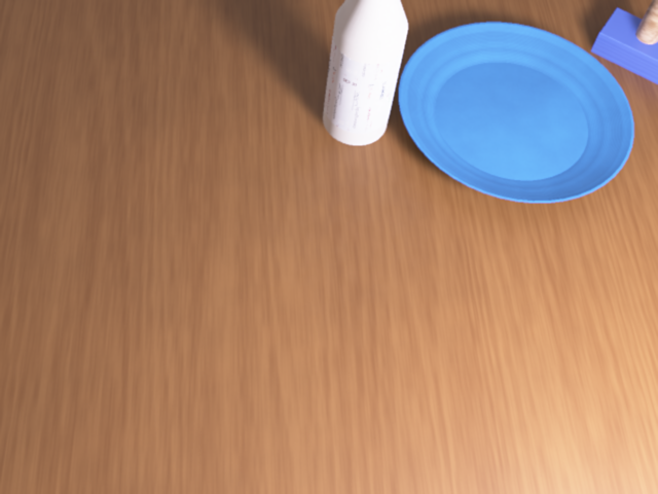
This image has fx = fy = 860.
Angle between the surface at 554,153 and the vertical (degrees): 90 deg
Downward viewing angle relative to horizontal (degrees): 57 deg
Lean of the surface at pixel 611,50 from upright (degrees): 0 deg
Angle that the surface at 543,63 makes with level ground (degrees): 24 deg
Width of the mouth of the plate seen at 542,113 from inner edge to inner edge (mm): 191 mm
